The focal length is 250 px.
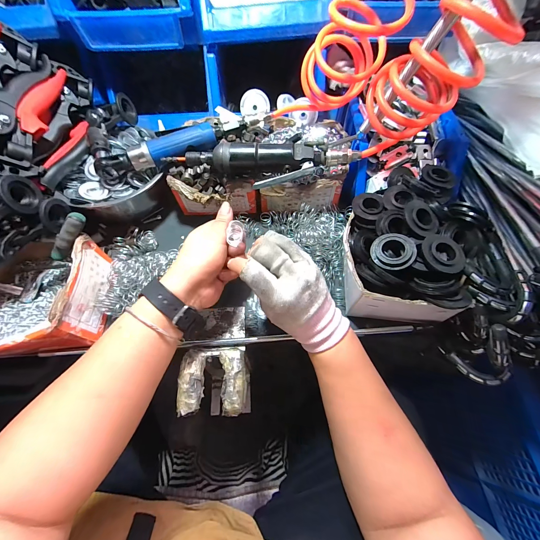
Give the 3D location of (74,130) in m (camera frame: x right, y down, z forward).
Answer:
(-0.317, -0.226, 0.404)

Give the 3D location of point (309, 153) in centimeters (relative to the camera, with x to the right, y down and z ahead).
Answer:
(5.4, -15.9, 34.1)

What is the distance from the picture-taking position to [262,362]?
34.00 inches

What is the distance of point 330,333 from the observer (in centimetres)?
26.9

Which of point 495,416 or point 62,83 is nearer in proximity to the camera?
point 62,83

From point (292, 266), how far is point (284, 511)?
1.204 ft

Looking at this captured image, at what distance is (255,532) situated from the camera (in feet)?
1.178

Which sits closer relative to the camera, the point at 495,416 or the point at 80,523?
the point at 80,523

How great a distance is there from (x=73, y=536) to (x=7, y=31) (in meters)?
0.691

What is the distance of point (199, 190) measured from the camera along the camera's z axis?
391mm

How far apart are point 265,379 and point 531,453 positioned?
24.70 inches

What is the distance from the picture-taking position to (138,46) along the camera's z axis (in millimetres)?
400

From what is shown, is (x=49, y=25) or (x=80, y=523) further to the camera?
(x=49, y=25)

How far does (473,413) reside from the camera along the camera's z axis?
1.572ft

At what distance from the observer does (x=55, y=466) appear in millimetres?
201

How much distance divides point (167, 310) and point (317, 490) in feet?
1.043

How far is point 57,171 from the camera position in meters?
0.367

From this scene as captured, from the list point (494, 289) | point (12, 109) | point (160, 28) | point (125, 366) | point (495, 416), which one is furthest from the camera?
point (495, 416)

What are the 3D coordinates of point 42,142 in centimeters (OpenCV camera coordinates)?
(-35.2, -19.7, 38.6)

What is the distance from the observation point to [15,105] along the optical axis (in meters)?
0.338

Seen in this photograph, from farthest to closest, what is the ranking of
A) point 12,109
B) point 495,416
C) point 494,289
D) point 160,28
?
point 495,416 → point 160,28 → point 12,109 → point 494,289

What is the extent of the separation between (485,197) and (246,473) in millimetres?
631

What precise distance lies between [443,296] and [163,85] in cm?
66.7
